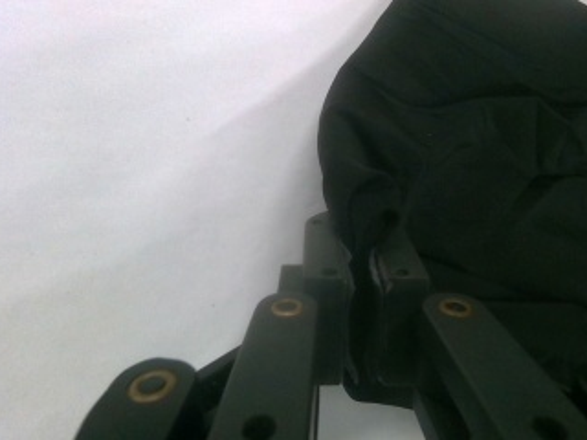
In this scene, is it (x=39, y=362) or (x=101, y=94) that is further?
(x=101, y=94)

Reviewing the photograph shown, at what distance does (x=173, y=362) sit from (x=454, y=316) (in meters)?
0.048

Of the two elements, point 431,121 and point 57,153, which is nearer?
point 57,153

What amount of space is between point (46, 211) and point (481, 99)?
0.181 meters

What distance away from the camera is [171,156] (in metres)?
0.127

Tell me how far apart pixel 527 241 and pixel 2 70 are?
19.7 centimetres

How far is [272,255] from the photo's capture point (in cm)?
12.4

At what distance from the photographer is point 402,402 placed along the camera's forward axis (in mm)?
91

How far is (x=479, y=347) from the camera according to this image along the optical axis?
0.061m

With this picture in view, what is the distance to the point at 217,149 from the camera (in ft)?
0.433

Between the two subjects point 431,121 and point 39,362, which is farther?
point 431,121

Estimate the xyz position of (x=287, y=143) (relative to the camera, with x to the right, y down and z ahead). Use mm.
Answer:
(-2, -27, 141)

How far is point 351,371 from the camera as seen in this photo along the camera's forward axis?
93 millimetres

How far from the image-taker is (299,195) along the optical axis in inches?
5.16

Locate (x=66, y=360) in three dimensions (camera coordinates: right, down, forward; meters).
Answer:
(-0.055, 0.034, 0.099)

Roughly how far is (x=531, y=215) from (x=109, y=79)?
17.2cm

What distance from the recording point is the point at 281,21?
0.529 ft
